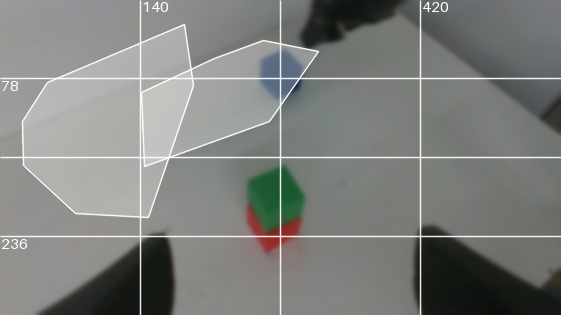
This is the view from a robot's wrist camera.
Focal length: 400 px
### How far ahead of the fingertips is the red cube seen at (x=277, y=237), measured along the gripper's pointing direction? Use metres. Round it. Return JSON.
{"result_m": 0.32}

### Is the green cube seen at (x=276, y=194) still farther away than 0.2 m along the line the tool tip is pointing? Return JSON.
{"result": true}

